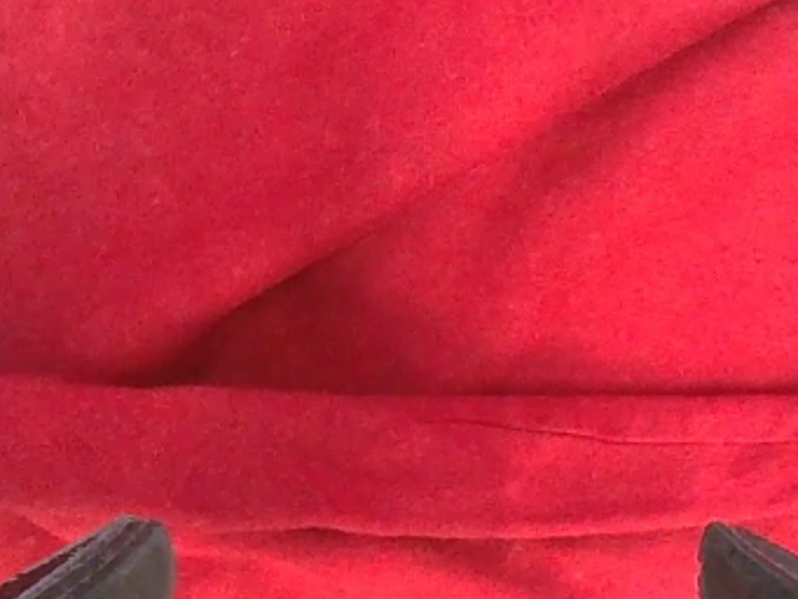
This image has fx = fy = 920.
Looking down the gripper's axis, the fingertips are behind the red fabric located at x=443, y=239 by 3.2 inches.
